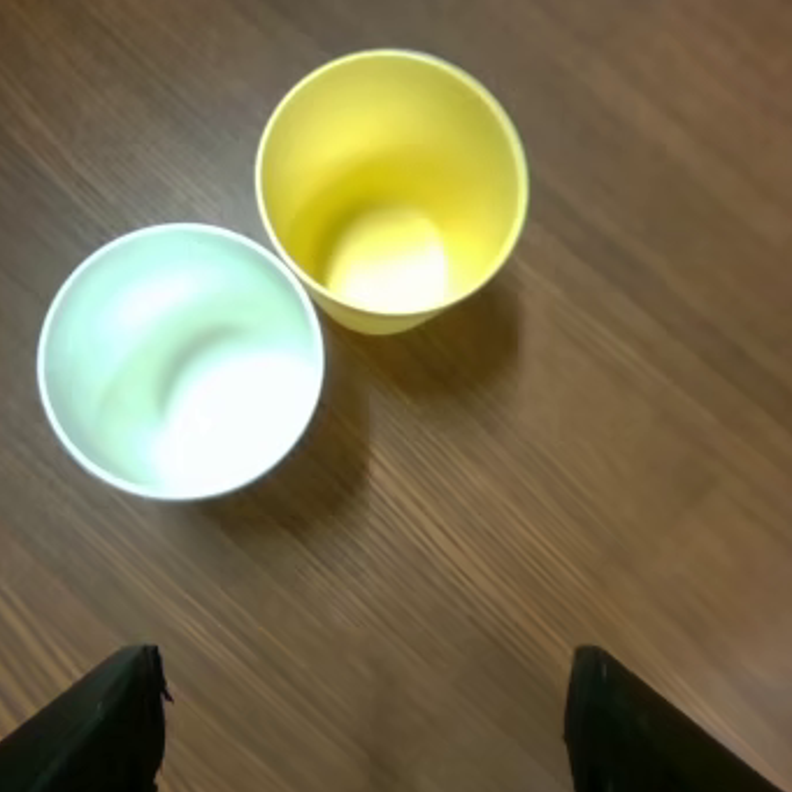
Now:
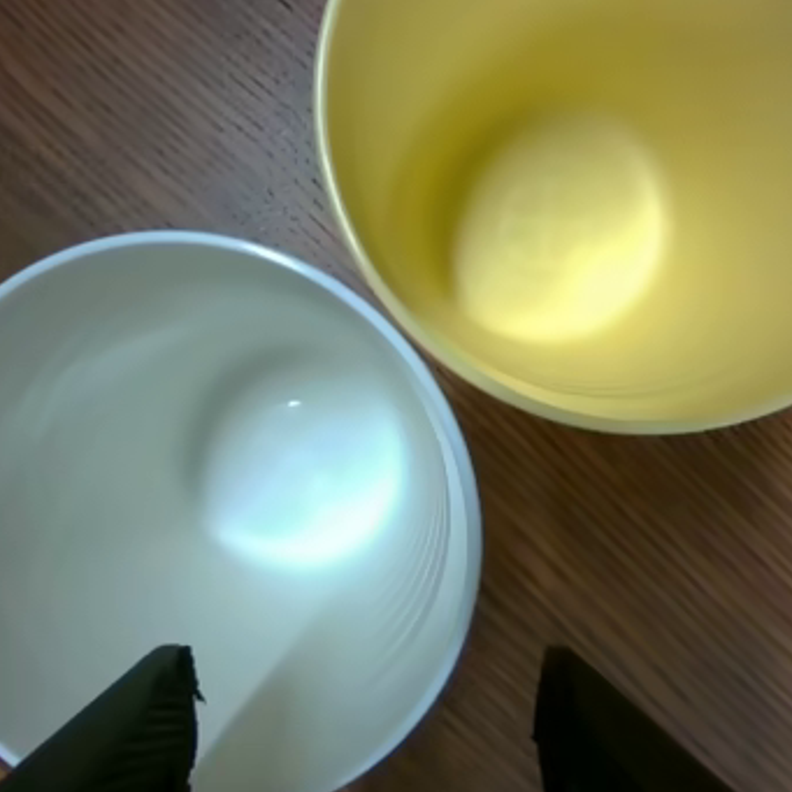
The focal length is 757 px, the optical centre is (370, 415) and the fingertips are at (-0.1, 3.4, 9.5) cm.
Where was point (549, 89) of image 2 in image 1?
[379, 189]
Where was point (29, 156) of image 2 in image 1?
[69, 205]
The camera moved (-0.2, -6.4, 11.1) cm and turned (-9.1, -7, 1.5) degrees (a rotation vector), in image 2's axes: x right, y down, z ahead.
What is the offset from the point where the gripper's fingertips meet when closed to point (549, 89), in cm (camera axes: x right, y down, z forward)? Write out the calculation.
Match in image 1: (379, 189)
Lens distortion: small
Without the rotation = (379, 189) rotated by (9.1, 7, -1.5) degrees = (468, 46)
Shift in x = 468 − 549 = -81 px
Pixels from centre = 468 − 370 = 98 px
Depth = (focal length × move right − pixels from centre × move ahead) ÷ shift = (757 × (-0.2) − 98 × 11.1) ÷ (-81) = (-151.4 − 1087.8) ÷ (-81) = -1239.2 ÷ (-81) = 15.3 cm
Right of the camera = (x − centre x) × depth ÷ focal length = (549 − 370) × 15.3 ÷ 757 = 3.6 cm
Down from the camera = (y − centre y) × depth ÷ focal length = (89 − 415) × 15.3 ÷ 757 = -6.6 cm
From the fingertips = (right, down, depth) − fingertips = (3.6, -6.6, 15.3) − (-0.1, 3.4, 9.5) = (3.7, -10.0, 5.8) cm
Would closing now pinch that exact spot? no
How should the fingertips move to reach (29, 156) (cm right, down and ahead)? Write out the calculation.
Match in image 1: (69, 205)
Lens distortion: small
Without the rotation = (69, 205) rotated by (9.1, 7, -1.5) degrees = (151, 87)
Shift in x = 151 − 29 = 122 px
Pixels from centre = 151 − 370 = -219 px
Depth = (focal length × move right − pixels from centre × move ahead) ÷ shift = (757 × (-0.2) − (-219) × 11.1) ÷ 122 = (-151.4 − (-2430.9)) ÷ 122 = 2279.5 ÷ 122 = 18.7 cm
Right of the camera = (x − centre x) × depth ÷ focal length = (29 − 370) × 18.7 ÷ 757 = -8.4 cm
Down from the camera = (y − centre y) × depth ÷ focal length = (156 − 415) × 18.7 ÷ 757 = -6.4 cm
From the fingertips = (right, down, depth) − fingertips = (-8.4, -6.4, 18.7) − (-0.1, 3.4, 9.5) = (-8.3, -9.8, 9.2) cm
Would closing now pinch that exact spot? no
